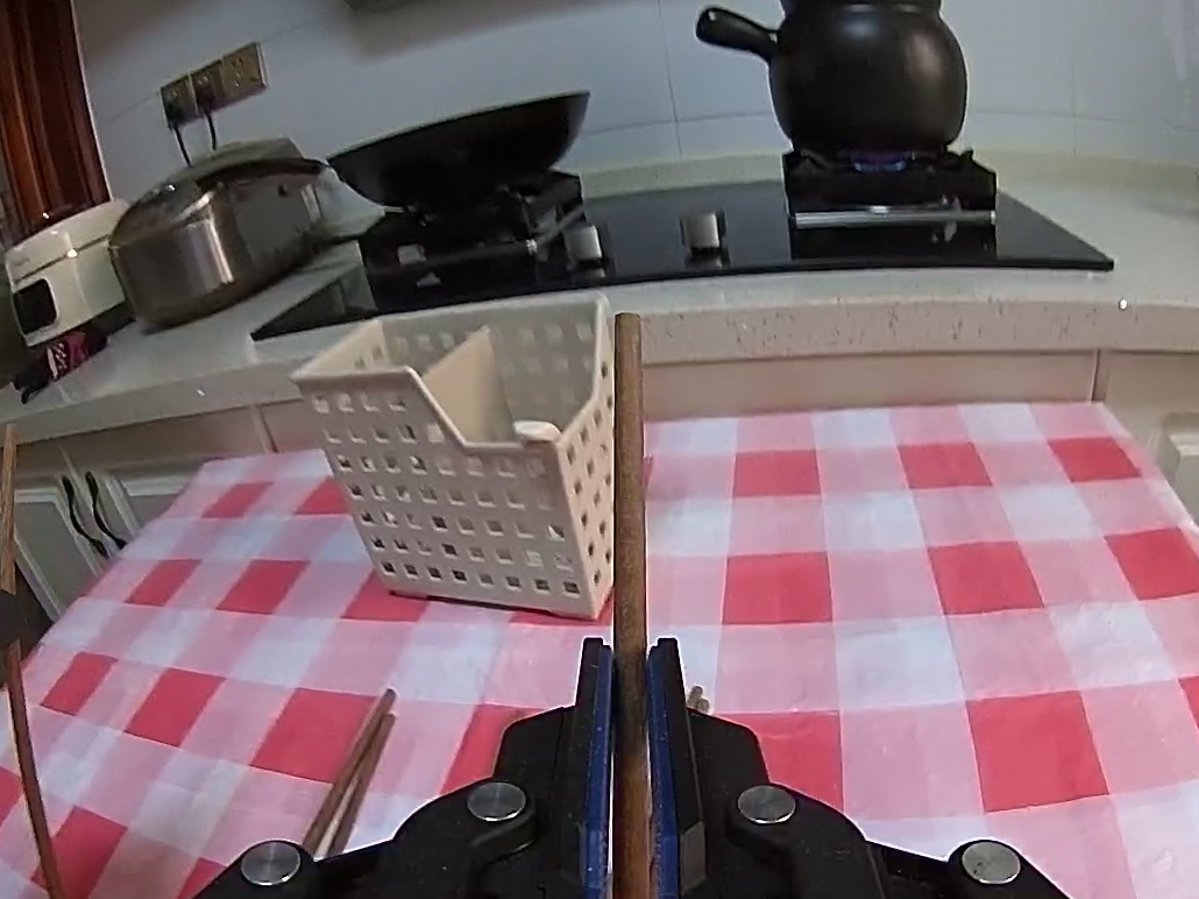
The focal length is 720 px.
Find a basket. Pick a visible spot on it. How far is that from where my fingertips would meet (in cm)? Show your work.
Where the fingertips would meet: at (631, 686), depth ≈ 12.9 cm
Basket: at (481, 523), depth ≈ 35.4 cm
Forward = object depth - fingertip depth = 35.4 - 12.9 = 22.5 cm
Right of the fingertips ≈ -7.3 cm
Down from the fingertips ≈ -1.9 cm
Distance = √(forward² + right² + down²) = √(22.5² + (-7.3)² + (-1.9)²) = 23.7 cm
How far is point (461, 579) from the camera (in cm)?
38.5
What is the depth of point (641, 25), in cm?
87.6
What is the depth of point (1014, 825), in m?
0.225
